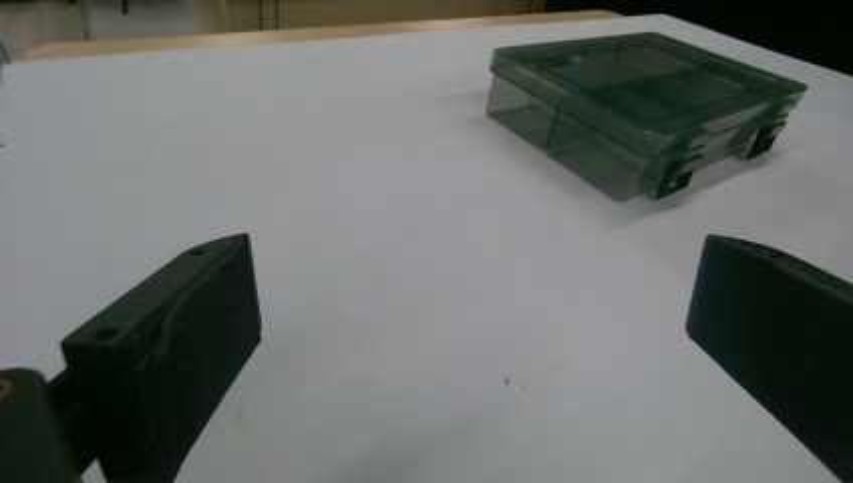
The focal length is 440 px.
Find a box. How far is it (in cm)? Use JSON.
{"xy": [638, 105], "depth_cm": 26.0}
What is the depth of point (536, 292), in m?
0.196
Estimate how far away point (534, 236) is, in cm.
22.6
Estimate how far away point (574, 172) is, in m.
0.277
